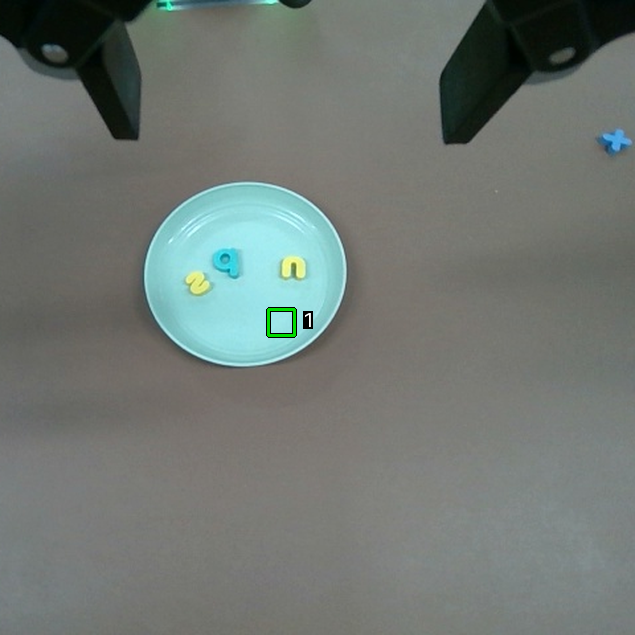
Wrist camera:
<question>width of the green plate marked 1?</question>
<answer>Approx. 198mm</answer>
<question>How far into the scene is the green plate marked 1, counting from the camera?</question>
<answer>Approx. 502mm</answer>
